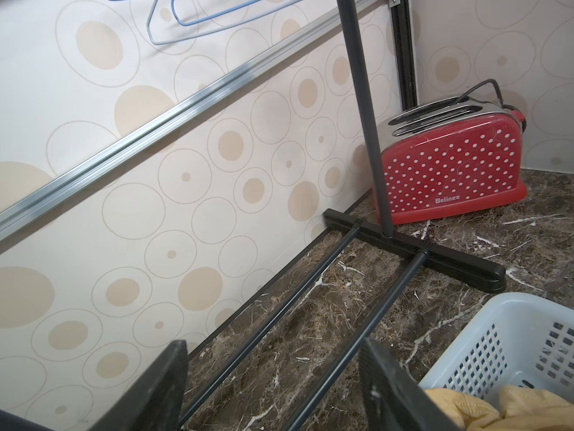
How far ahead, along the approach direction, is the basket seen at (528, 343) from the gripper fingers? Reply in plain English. The along-axis distance from the fingertips to the basket seen at (528, 343) works out to 133 mm.
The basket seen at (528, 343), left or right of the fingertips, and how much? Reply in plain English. Measured sideways from the fingers, the position of the basket seen at (528, 343) is 312 mm to the right.
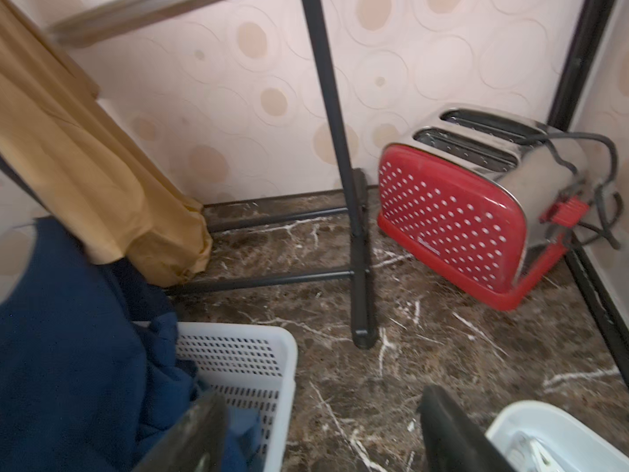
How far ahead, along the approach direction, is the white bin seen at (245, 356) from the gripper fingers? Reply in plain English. The along-axis distance from the fingertips to the white bin seen at (245, 356) works out to 252 mm.
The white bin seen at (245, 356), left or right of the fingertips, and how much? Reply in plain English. Measured sideways from the fingers, the position of the white bin seen at (245, 356) is 116 mm to the left.
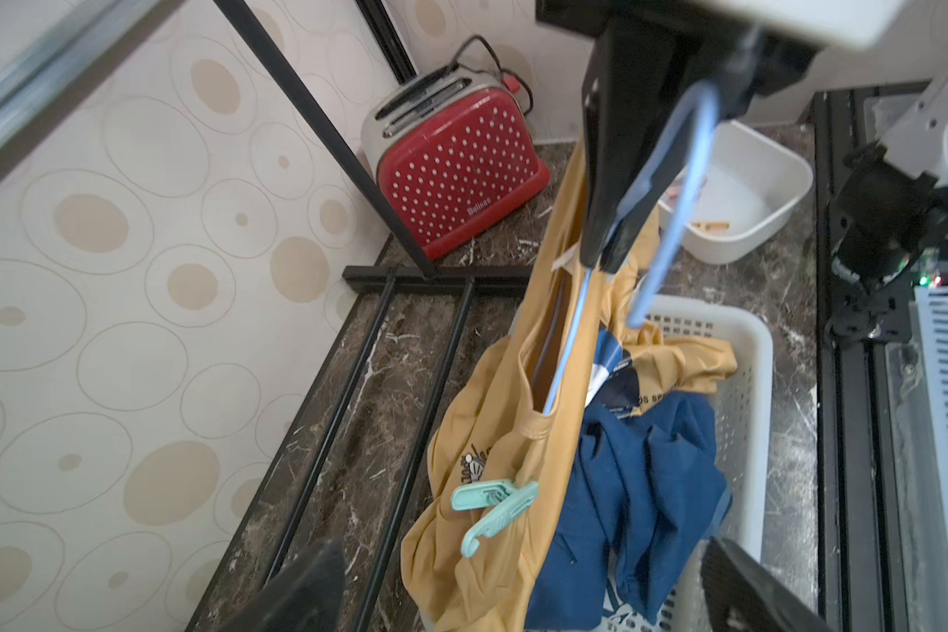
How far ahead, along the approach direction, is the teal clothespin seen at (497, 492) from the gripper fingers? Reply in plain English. The along-axis distance from the fingertips to the teal clothespin seen at (497, 492) works out to 99 mm.
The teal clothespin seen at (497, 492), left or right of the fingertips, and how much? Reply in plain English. Measured sideways from the fingers, the position of the teal clothespin seen at (497, 492) is 16 mm to the left.
